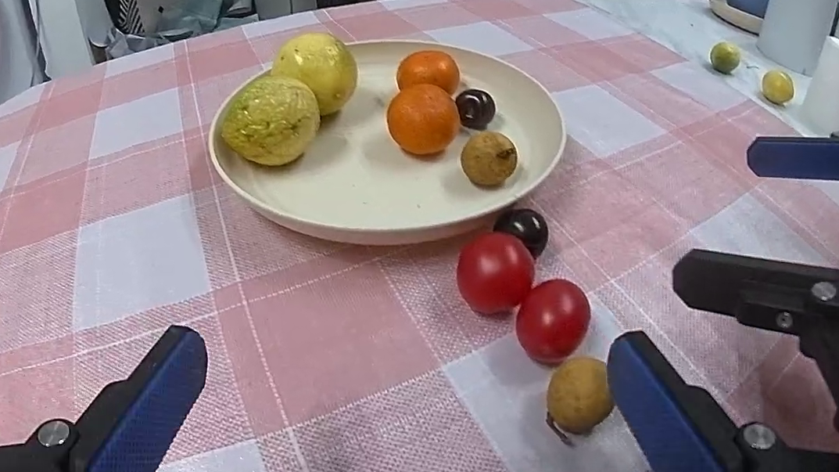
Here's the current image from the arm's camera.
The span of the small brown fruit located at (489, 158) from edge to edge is three centimetres.
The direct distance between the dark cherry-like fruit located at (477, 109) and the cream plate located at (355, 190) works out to nine centimetres.
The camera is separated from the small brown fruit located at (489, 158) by twenty-four centimetres.
